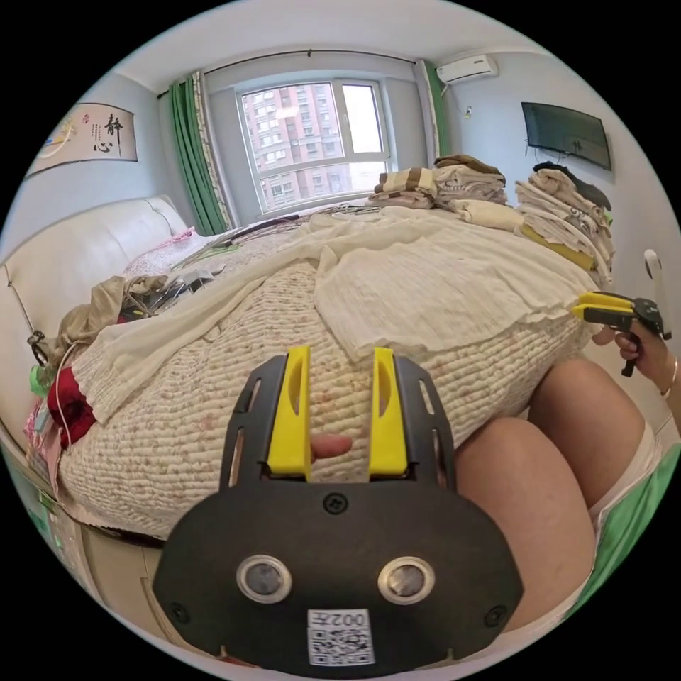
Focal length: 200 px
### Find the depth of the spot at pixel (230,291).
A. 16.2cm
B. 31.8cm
B

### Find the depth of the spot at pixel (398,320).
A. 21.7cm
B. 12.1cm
A

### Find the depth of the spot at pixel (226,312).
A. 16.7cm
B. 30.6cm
B

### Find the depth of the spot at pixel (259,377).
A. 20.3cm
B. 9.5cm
B

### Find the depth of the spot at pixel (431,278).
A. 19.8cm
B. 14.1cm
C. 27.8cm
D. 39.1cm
C

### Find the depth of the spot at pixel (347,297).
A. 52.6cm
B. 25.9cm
B

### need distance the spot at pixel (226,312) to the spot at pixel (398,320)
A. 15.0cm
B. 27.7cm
B

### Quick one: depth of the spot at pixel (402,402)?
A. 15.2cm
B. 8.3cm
B

